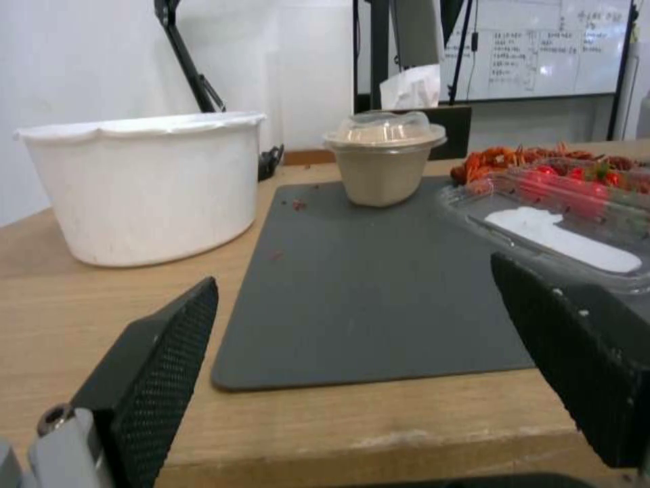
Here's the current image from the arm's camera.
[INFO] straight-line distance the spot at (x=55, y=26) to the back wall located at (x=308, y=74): 51.0 centimeters
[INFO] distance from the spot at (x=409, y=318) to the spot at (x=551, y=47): 298.7 centimeters
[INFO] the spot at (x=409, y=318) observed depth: 20.9 centimeters
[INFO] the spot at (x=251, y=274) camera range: 27.3 centimeters
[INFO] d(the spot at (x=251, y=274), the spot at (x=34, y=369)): 14.1 centimeters
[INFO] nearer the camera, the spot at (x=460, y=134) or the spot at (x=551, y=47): The spot at (x=460, y=134)
